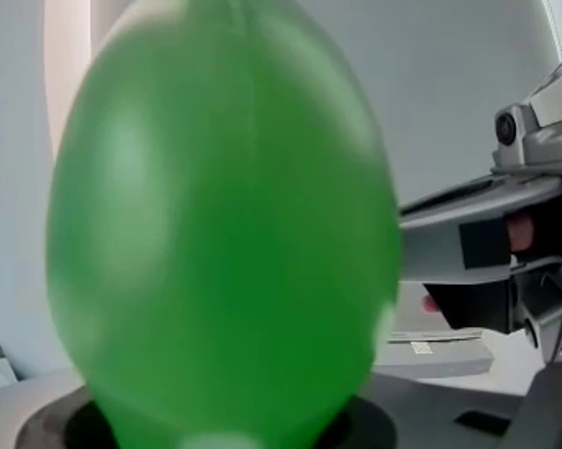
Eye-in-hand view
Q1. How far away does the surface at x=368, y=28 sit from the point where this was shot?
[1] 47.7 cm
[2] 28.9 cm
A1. 2

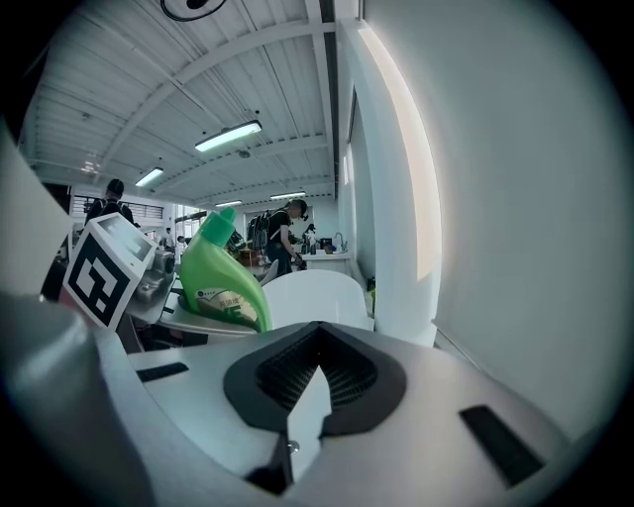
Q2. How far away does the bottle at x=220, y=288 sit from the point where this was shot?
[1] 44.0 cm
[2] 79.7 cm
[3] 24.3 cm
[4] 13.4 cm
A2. 4

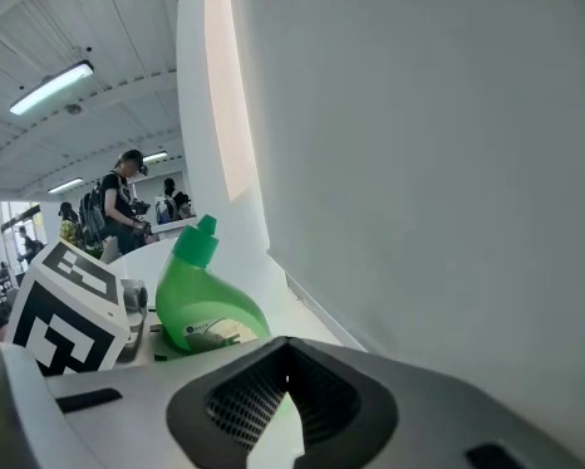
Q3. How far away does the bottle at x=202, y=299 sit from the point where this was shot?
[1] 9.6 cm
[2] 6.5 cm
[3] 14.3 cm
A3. 3

